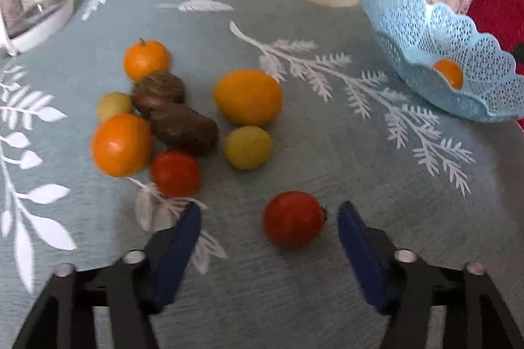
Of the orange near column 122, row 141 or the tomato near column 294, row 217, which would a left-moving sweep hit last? The orange
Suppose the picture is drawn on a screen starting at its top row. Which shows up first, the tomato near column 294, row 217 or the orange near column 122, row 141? The orange
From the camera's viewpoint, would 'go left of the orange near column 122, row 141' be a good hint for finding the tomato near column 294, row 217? No
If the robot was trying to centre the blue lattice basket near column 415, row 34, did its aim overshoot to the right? No
